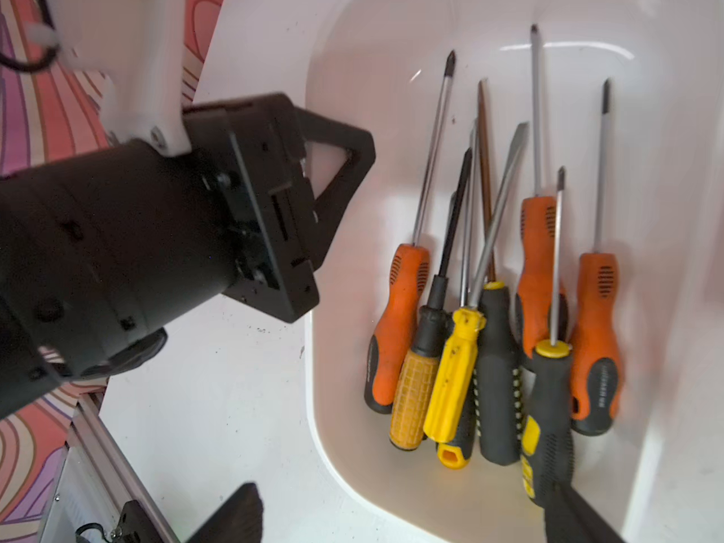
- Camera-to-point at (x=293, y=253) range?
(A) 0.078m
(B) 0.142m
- (B)
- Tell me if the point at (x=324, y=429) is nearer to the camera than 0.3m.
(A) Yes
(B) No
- (A)
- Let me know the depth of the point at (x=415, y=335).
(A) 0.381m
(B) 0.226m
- (B)
